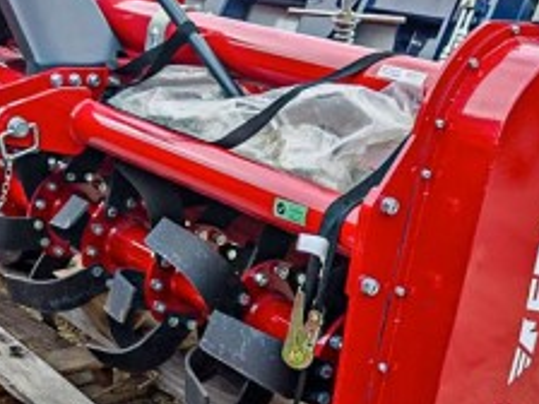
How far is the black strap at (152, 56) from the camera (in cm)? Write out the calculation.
Endpoints: (121, 80), (196, 27)
Real size ≈ 21.6 cm
Size in the image = √((196 − 121)² + (80 − 27)²) = 92 px
Focal length ≈ 1100 px
Distance from the camera = focal length × real size ÷ size in the image = 1100 × 21.6 ÷ 92 = 258.3 cm
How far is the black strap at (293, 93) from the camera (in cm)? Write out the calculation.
Endpoints: (219, 147), (384, 51)
Real size ≈ 36.3 cm
Size in the image = √((384 − 219)² + (147 − 51)²) = 191 px
Distance from the camera = focal length × real size ÷ size in the image = 1100 × 36.3 ÷ 191 = 209.1 cm
